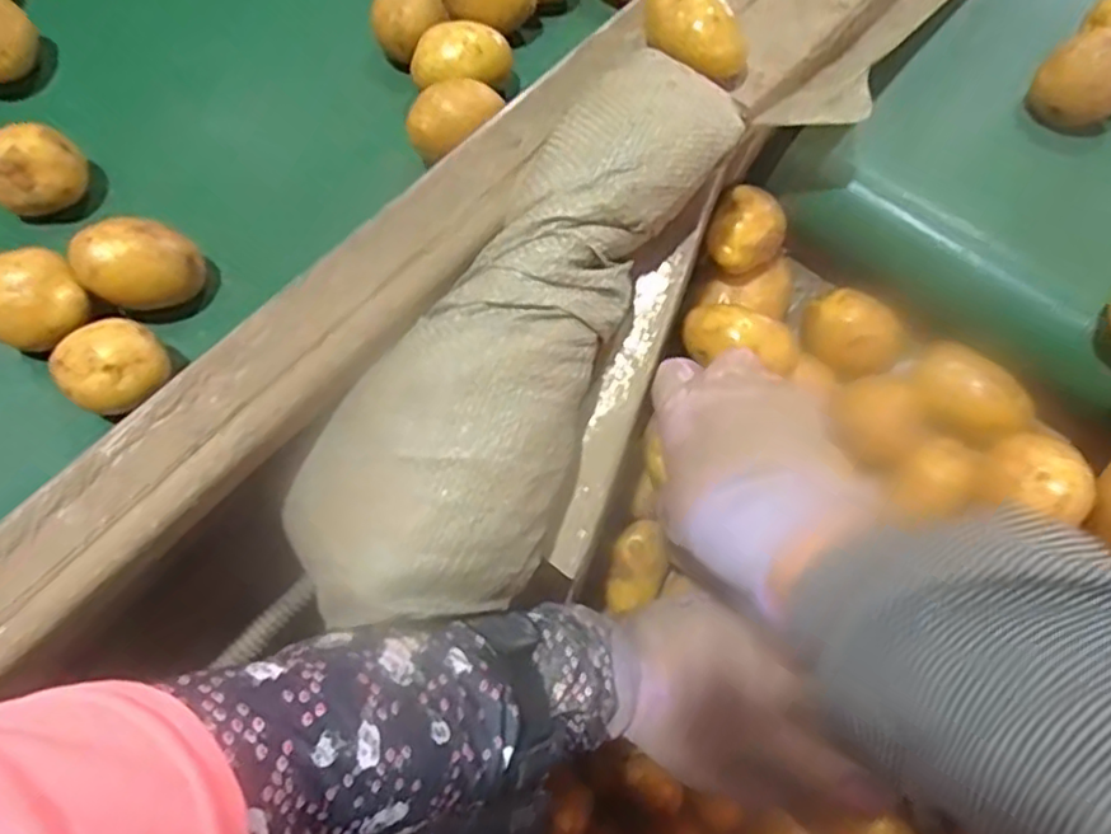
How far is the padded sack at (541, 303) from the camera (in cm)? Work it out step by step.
Endpoints: (697, 77), (330, 629)
Physical size ≈ 29.7 cm
Size in pixels = √((697 - 330)² + (629 - 77)²) = 663 px
Focal length ≈ 770 px
Depth = focal length × physical size / size in pixels = 770 × 29.7 / 663 = 34.5 cm
